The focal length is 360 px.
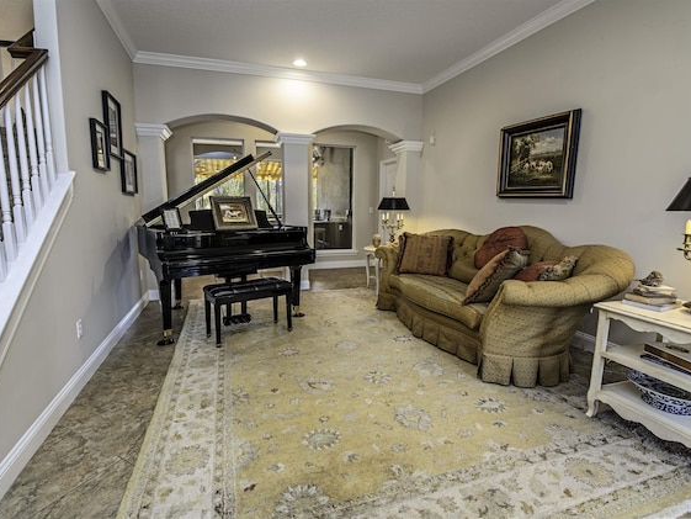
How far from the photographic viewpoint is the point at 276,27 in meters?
3.53

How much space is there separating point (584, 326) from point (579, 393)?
1015 mm

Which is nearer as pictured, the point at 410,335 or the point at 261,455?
the point at 261,455

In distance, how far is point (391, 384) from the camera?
8.36 feet

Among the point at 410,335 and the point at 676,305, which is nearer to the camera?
the point at 676,305

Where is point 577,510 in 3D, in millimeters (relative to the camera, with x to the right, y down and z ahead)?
(939, 1024, 1528)

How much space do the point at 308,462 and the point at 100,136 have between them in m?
2.90

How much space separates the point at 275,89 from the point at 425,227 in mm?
2824

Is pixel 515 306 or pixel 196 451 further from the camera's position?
pixel 515 306

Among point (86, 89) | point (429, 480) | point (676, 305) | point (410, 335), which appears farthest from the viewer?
point (410, 335)

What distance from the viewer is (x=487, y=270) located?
9.26ft

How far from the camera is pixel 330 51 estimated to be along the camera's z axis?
4074 mm

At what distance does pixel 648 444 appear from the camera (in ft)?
6.52

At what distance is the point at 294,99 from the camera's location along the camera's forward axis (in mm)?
4760

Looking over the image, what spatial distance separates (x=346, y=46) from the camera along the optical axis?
3.95m

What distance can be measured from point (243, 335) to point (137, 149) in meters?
2.68

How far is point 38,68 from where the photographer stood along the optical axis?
1.99 m

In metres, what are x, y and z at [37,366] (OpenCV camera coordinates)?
(-1.60, 0.56, 1.81)

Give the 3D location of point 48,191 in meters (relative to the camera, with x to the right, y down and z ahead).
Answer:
(-1.76, -0.40, 2.06)

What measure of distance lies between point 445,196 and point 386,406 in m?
3.39

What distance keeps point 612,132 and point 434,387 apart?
243cm

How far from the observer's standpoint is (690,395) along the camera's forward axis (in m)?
2.04

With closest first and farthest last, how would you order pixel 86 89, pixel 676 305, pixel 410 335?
pixel 676 305 < pixel 86 89 < pixel 410 335
